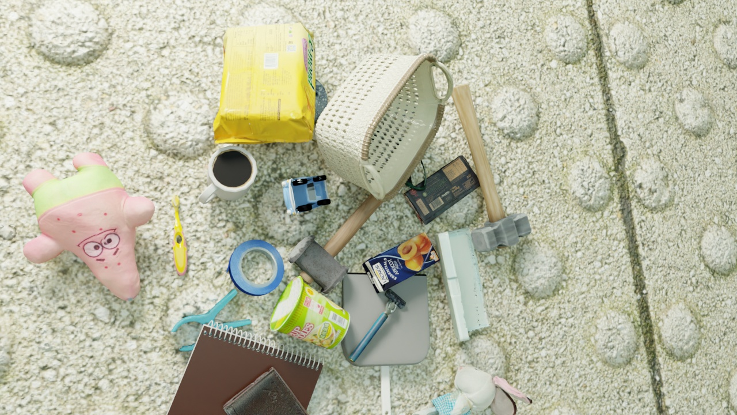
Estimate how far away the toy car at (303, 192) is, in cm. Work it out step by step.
Edges: (283, 197), (326, 190)
Physical size ≈ 7.3 cm
Apparent size = √((326 - 283)² + (197 - 190)²) = 44 px
Focal length ≈ 530 px
Distance = focal length · physical size / apparent size = 530 · 7.3 / 44 = 87.9 cm
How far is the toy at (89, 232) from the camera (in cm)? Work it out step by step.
Edges: (99, 155), (100, 282)
Physical size ≈ 19.1 cm
Apparent size = √((100 - 99)² + (282 - 155)²) = 127 px
Distance = focal length · physical size / apparent size = 530 · 19.1 / 127 = 79.7 cm
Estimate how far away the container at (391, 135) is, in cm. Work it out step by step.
Edges: (430, 54), (345, 180)
Physical size ≈ 25.8 cm
Apparent size = √((430 - 345)² + (180 - 54)²) = 152 px
Distance = focal length · physical size / apparent size = 530 · 25.8 / 152 = 90.0 cm
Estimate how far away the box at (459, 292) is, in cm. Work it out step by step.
Edges: (449, 231), (469, 338)
Physical size ≈ 20.3 cm
Apparent size = √((469 - 449)² + (338 - 231)²) = 109 px
Distance = focal length · physical size / apparent size = 530 · 20.3 / 109 = 98.7 cm
